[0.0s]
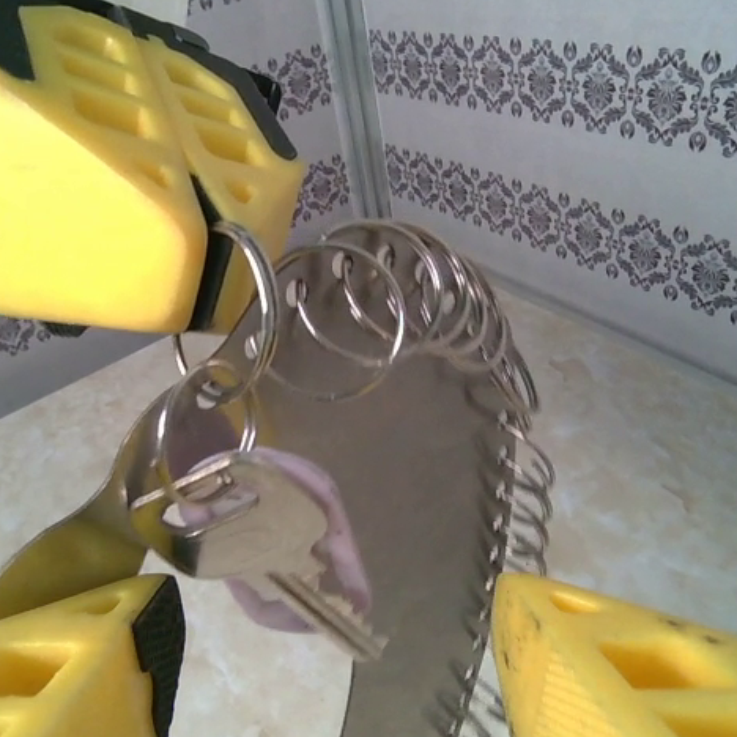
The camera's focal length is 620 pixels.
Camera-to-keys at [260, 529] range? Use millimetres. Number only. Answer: 92
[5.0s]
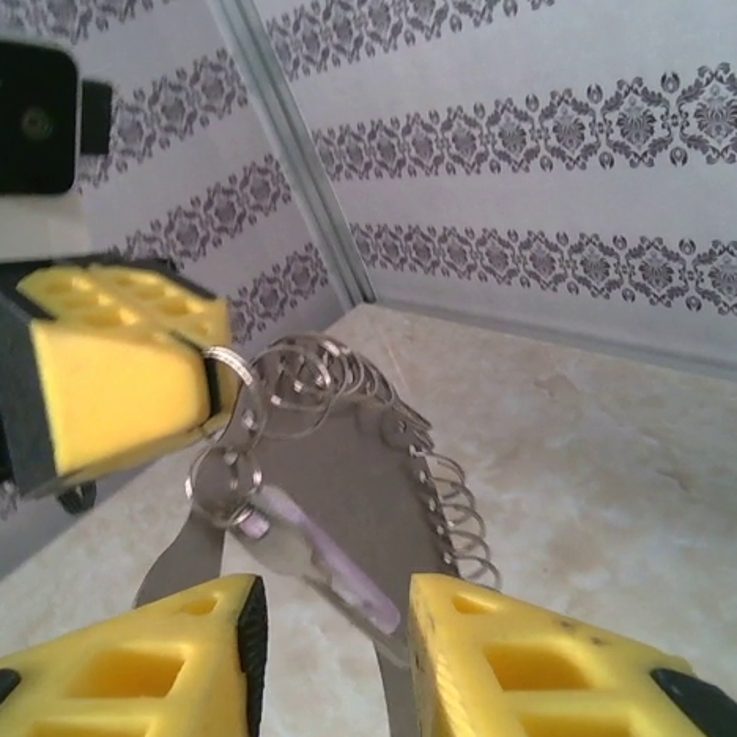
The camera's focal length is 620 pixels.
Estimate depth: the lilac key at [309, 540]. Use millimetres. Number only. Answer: 137
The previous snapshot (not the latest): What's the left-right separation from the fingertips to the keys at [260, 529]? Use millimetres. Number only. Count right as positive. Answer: -11
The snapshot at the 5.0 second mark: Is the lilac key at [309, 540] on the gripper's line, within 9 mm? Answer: No.
